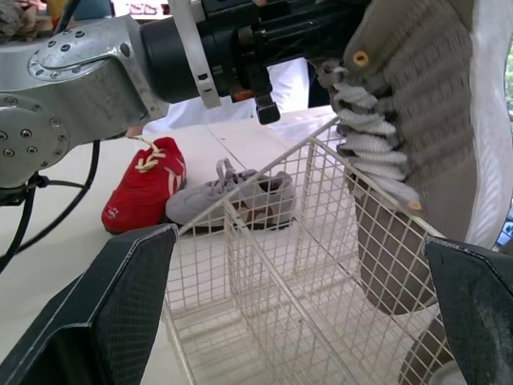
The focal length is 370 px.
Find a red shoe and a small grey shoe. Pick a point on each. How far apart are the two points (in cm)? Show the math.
Red shoe: at (155, 175), depth ≈ 47.4 cm
Small grey shoe: at (187, 204), depth ≈ 47.7 cm
Difference across the image ≈ 5.3 cm
Depth difference = 47.7 - 47.4 = 0.3 cm
Distance = √(difference across the image² + depth difference²) = √(5.3² + 0.3²) = 5.3 cm
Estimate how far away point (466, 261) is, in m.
0.083
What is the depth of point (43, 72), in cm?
18.4
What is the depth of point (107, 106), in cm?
19.9
